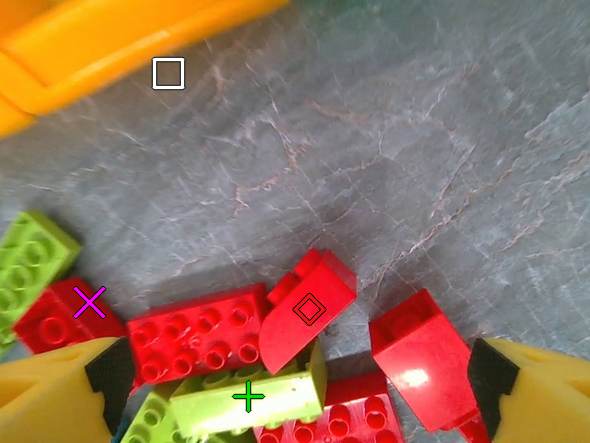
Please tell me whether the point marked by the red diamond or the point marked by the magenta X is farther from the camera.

The point marked by the magenta X.

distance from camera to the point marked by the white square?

17.2 centimetres.

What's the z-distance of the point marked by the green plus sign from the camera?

14.8 centimetres.

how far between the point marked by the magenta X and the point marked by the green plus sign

9.5 centimetres.

